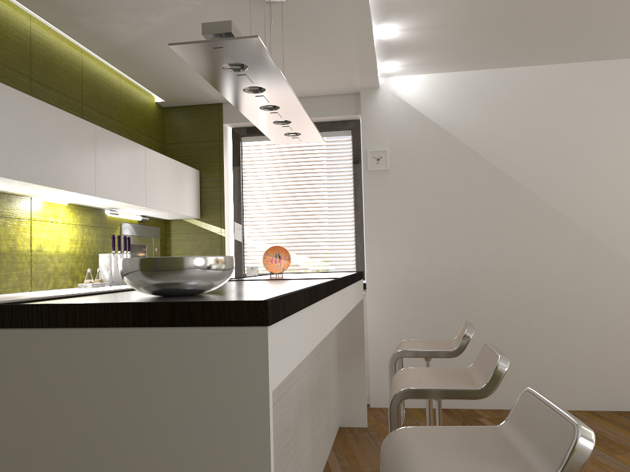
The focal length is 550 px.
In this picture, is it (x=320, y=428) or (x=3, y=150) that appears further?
(x=320, y=428)

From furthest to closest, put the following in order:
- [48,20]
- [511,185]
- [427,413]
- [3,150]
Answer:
[511,185], [48,20], [427,413], [3,150]

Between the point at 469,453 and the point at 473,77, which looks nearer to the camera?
the point at 469,453

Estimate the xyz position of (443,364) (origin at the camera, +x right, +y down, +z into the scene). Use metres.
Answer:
(1.05, 1.05, 4.42)

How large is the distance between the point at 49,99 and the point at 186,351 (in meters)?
2.79

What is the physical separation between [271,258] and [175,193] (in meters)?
1.32

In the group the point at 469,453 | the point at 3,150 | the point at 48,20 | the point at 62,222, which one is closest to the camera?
the point at 469,453

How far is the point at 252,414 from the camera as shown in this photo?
114 cm

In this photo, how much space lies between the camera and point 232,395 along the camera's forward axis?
1.14 m

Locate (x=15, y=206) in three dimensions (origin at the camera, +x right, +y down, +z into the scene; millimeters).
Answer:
(-1658, -162, 3016)

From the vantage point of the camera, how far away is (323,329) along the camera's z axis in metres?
1.93

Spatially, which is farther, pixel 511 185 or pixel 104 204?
pixel 511 185

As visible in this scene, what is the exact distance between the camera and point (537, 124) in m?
4.39

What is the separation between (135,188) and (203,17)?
1219mm

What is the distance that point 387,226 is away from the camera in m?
4.54

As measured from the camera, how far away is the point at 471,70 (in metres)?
4.49

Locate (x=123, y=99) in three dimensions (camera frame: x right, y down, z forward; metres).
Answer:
(-1.50, -1.07, 4.27)

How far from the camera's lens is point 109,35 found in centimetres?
342

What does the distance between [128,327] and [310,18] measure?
2587 millimetres

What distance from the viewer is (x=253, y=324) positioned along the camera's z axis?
44.9 inches

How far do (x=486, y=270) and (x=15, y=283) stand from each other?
132 inches

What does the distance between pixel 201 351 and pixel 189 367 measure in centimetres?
4

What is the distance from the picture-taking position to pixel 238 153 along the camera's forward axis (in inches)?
199
